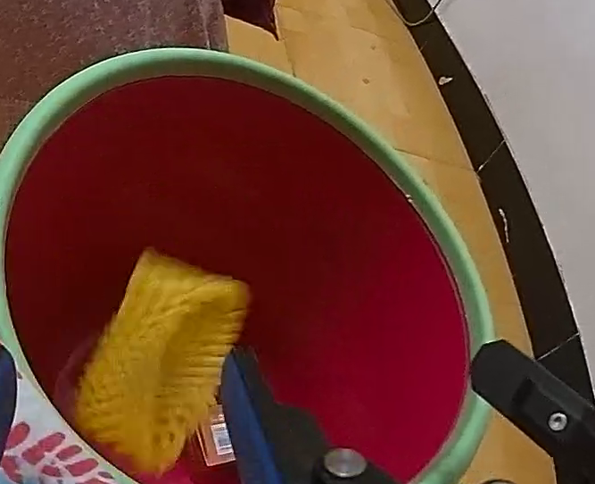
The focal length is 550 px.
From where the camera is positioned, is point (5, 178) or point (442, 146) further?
point (442, 146)

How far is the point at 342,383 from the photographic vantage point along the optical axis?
36.0cm

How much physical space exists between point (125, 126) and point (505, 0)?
4.351 feet

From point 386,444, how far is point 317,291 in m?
0.13

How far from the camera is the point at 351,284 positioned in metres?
0.35

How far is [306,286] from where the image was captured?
38.4 centimetres

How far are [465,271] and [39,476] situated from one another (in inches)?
8.88

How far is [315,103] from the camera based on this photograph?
303mm

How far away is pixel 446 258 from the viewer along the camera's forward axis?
0.965ft

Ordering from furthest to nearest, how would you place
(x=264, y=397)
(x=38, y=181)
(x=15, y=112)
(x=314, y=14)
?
(x=314, y=14)
(x=15, y=112)
(x=38, y=181)
(x=264, y=397)

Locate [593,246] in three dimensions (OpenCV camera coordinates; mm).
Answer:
(616, 16, 1004)

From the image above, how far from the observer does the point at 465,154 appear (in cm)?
137.3

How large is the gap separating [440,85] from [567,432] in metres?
1.50

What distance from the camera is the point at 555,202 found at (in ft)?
3.65

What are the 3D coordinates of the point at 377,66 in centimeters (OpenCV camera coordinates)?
(23.7, -46.3, 143.8)

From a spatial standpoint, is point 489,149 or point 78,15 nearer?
point 78,15

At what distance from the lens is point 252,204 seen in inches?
13.91
